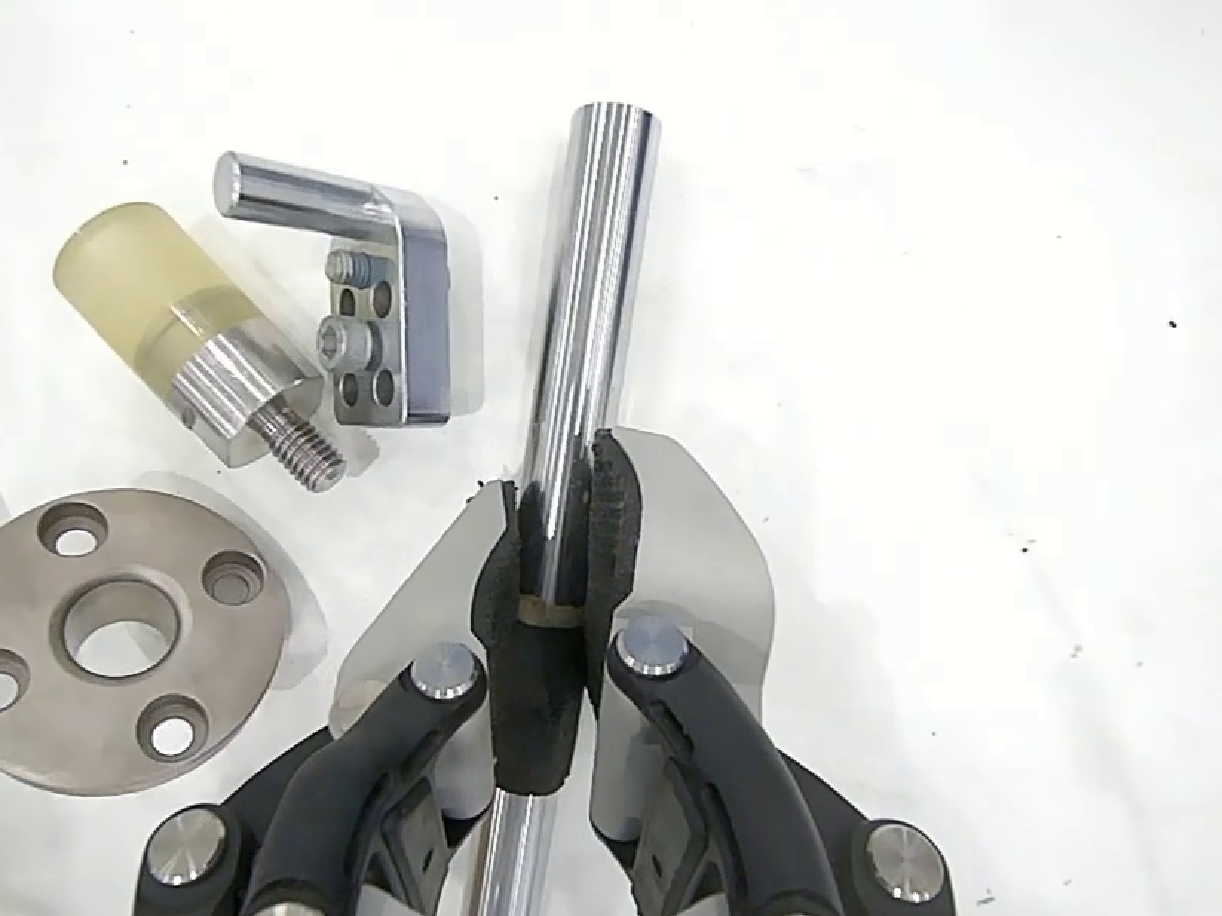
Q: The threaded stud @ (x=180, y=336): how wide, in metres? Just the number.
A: 0.024
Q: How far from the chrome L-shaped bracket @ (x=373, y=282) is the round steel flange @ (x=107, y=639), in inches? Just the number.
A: 3.9
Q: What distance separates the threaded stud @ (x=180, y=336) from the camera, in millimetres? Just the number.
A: 127
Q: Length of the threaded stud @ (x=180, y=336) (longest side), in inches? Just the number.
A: 2.4
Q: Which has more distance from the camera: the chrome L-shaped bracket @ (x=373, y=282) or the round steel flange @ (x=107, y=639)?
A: round steel flange
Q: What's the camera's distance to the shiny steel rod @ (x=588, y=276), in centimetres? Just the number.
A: 11.1
